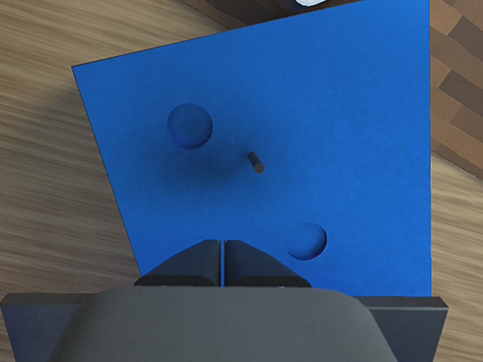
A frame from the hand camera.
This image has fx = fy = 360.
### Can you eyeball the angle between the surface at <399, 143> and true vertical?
90°.

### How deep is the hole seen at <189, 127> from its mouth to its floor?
1 cm.

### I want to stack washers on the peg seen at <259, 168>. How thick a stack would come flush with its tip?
2 cm.

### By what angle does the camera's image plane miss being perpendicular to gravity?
20°.

